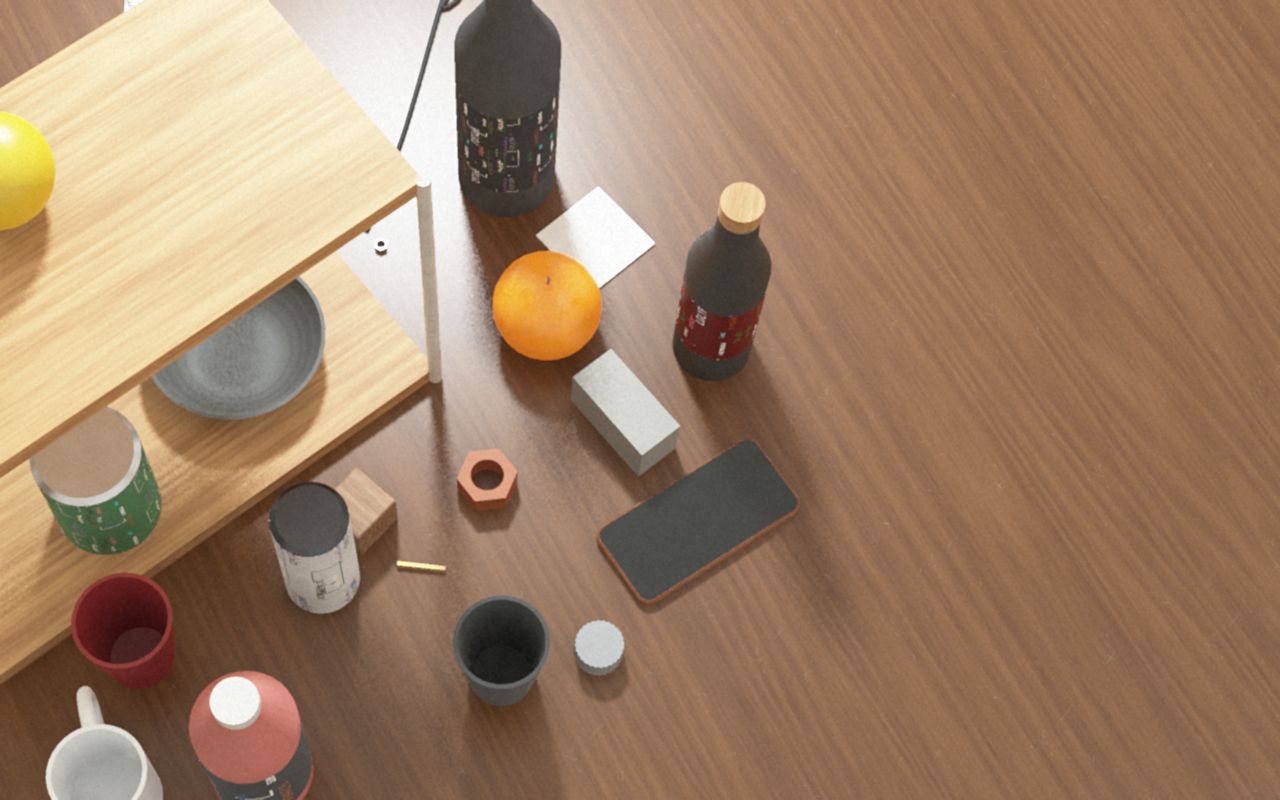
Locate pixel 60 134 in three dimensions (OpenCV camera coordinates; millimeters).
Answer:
(-359, -165, 1378)

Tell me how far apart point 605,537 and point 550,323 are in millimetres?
161

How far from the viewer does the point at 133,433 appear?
1500 mm

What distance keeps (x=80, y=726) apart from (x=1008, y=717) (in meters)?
0.66

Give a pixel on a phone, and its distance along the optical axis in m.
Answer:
(697,521), 1.625 m

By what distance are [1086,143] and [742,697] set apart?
541mm

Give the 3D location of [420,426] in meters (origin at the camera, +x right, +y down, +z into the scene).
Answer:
(-0.163, 0.020, 1.649)

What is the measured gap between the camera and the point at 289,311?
1649 millimetres

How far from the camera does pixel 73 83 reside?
1.39 meters

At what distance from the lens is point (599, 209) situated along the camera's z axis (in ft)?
5.66

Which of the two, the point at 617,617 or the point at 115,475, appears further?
the point at 617,617

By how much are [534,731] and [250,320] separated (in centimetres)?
37.3

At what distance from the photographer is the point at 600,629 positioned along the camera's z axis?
1.58 metres

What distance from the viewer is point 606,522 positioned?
1.63m

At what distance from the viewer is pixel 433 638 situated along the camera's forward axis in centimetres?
158.7

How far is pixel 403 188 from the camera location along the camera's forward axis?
137.8 cm

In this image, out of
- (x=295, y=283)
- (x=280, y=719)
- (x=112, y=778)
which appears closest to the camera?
(x=280, y=719)

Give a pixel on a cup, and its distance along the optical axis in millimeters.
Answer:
[501,648], 1583 millimeters

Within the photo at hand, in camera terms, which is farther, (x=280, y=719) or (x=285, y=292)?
(x=285, y=292)
